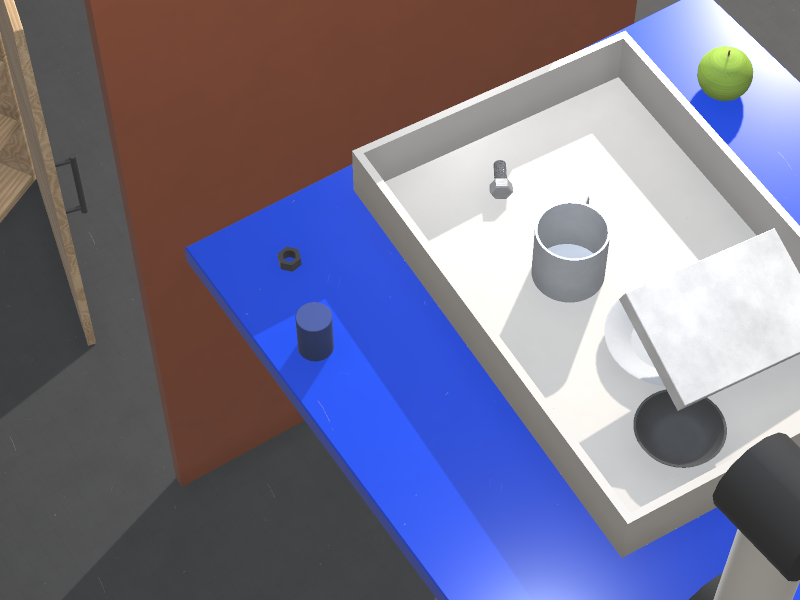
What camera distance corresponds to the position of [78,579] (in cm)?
295.2

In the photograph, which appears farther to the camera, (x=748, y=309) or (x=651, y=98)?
(x=651, y=98)

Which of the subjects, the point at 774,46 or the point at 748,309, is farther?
the point at 774,46

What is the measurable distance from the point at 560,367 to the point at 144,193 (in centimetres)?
59.9

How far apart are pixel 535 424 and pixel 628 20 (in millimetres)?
874

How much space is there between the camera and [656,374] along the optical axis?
88.09 inches

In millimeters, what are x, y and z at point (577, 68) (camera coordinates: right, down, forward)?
(226, -294, 2463)

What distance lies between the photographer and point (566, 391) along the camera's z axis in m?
2.238

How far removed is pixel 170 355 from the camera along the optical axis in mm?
2771

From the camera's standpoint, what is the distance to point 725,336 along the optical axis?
7.234 feet

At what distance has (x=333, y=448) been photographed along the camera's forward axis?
7.218 feet

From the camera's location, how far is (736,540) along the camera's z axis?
67.52 inches

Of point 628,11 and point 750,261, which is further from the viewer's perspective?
point 628,11

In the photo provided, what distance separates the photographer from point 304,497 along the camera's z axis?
119.47 inches

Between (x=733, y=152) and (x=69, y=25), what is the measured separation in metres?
1.678

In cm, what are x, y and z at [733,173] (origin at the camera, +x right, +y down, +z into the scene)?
(40.6, -15.4, 235.7)

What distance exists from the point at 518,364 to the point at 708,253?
0.329 meters
